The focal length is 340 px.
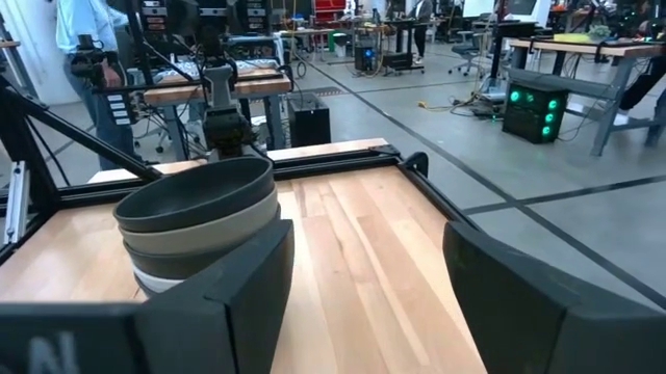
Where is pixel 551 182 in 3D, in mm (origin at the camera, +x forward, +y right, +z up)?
(2323, 1528, 14)

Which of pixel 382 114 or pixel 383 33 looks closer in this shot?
pixel 382 114

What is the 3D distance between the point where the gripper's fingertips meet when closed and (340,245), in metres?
0.421

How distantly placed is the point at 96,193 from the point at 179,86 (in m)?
1.219

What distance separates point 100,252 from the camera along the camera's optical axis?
53.2cm

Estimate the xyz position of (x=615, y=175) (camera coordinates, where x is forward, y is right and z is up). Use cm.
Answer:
(236.1, 202.0, 6.6)

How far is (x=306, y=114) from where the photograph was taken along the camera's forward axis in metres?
2.296

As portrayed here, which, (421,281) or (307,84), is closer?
(421,281)

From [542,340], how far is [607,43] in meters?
3.242

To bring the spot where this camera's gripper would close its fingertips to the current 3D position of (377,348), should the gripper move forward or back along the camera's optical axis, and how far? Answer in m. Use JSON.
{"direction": "forward", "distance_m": 0.249}

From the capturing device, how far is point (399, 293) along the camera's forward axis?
428 mm

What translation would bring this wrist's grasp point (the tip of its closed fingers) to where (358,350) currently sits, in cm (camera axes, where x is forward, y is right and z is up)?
(24.8, 1.7, -16.0)

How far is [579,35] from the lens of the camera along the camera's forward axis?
2693 mm

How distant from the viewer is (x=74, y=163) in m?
2.755

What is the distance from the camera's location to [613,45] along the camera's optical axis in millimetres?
2348

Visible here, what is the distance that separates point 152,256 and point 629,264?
2054mm

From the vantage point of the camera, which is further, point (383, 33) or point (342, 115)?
point (383, 33)

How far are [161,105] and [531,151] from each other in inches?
110.18

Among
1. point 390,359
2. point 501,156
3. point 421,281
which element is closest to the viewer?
point 390,359

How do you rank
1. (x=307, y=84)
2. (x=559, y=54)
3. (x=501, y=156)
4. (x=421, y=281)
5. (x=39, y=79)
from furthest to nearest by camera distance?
1. (x=307, y=84)
2. (x=39, y=79)
3. (x=559, y=54)
4. (x=501, y=156)
5. (x=421, y=281)

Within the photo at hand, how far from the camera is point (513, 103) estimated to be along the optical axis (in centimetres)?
313.1

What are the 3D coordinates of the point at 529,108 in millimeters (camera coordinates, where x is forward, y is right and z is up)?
(2959, 1750, 675)

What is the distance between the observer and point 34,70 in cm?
360.5

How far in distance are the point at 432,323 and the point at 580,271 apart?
5.197 feet

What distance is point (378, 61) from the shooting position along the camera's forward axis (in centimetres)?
553.2

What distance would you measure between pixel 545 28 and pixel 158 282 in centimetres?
404.8

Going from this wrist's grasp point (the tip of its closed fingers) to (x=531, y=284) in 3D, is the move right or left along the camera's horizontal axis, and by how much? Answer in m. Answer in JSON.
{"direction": "right", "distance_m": 0.028}
